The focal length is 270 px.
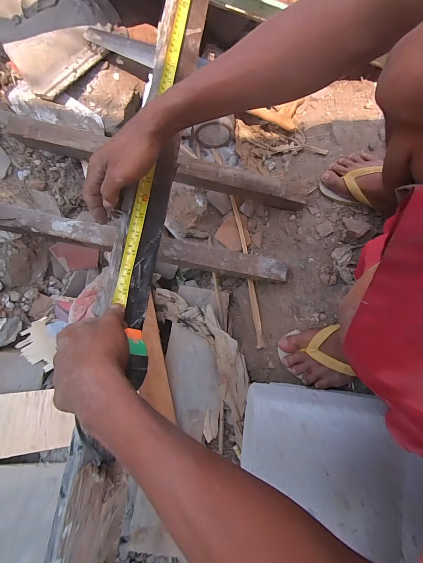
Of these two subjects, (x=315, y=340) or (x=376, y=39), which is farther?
(x=315, y=340)

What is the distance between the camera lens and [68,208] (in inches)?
23.58

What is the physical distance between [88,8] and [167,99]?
22.02 inches

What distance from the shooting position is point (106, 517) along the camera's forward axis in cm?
33.1

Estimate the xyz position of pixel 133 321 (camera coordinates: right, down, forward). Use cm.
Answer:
(-10.3, 5.0, 36.9)

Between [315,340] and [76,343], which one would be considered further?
[315,340]

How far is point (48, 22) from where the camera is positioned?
528 mm

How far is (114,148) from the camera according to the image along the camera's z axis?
10.86 inches

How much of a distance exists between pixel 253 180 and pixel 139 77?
1.340 ft

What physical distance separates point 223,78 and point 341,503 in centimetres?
49.2

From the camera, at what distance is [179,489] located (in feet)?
0.65

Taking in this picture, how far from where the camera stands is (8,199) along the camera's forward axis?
1.762ft

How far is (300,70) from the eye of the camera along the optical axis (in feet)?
0.81

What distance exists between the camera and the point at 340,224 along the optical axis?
0.54 m

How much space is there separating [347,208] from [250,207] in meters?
0.20

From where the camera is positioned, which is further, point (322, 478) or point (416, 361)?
point (322, 478)

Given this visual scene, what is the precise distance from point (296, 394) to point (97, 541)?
28.2cm

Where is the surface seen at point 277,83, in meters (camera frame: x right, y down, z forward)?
(0.066, -0.198, 0.254)

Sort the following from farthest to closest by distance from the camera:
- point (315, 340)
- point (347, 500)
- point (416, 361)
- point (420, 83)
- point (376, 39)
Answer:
point (315, 340) → point (347, 500) → point (376, 39) → point (420, 83) → point (416, 361)

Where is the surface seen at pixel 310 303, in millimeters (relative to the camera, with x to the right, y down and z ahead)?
(192, 40, 535)

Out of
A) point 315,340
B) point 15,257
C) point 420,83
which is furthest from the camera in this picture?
point 15,257

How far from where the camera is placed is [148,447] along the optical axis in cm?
20.5

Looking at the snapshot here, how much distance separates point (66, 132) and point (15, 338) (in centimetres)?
41.2
